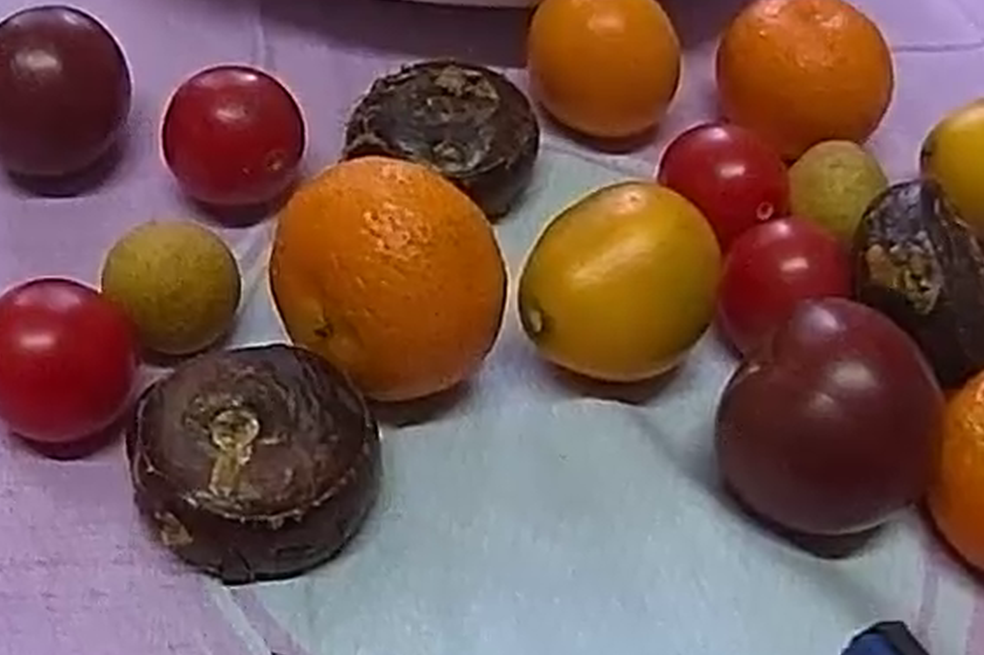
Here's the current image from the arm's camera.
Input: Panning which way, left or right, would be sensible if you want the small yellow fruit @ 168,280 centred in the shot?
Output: left
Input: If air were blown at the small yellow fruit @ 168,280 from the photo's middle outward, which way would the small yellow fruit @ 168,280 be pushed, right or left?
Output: left
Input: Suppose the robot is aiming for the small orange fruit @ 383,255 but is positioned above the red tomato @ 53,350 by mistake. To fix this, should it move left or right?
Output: right
